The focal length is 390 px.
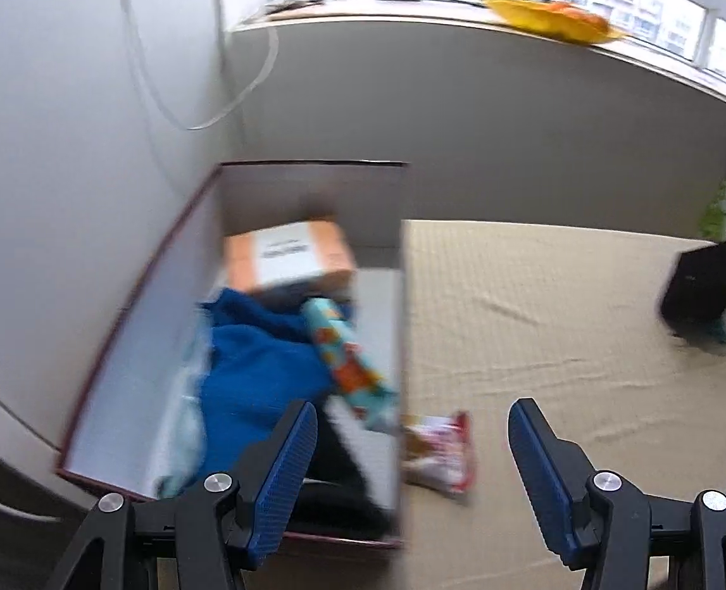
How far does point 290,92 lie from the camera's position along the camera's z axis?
2.001 feet

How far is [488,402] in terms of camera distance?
27.9 centimetres

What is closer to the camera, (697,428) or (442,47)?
(697,428)

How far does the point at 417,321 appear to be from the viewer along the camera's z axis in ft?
1.105

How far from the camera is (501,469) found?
0.241 metres

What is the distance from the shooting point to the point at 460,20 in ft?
1.782

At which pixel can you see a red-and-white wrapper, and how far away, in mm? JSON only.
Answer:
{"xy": [445, 454], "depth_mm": 238}

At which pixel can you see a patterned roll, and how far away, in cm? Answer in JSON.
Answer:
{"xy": [350, 371], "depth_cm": 27.6}

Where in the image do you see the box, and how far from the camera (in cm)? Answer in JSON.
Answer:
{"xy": [123, 378], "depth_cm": 21.6}

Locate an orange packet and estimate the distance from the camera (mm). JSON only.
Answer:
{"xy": [287, 257], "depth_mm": 328}

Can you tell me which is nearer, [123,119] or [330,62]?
[123,119]

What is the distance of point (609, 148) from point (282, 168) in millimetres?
658

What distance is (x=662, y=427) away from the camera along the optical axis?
0.245m

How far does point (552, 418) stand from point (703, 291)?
221 millimetres

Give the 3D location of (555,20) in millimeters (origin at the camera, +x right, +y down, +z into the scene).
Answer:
(310, -479, 484)

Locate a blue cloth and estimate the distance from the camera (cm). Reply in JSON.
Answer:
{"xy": [256, 365], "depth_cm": 24.0}

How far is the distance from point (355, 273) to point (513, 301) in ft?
0.510

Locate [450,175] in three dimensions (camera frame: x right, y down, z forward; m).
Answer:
(0.166, -0.232, 0.714)

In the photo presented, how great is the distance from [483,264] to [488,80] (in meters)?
0.398

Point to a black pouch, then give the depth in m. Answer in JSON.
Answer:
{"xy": [698, 283], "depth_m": 0.287}

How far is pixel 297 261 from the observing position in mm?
325

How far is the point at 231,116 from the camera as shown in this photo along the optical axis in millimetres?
635
